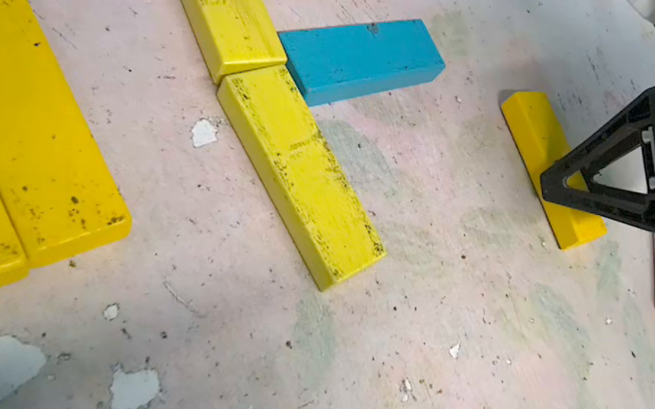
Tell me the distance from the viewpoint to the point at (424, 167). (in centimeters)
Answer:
roughly 26.4 cm
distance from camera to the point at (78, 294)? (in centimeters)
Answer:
roughly 18.4 cm
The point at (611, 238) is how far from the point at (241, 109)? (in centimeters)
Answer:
roughly 23.4 cm
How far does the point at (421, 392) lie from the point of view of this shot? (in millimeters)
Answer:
roughly 218 mm
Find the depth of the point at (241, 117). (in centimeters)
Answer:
roughly 22.1 cm
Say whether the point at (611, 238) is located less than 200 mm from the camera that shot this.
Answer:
nope
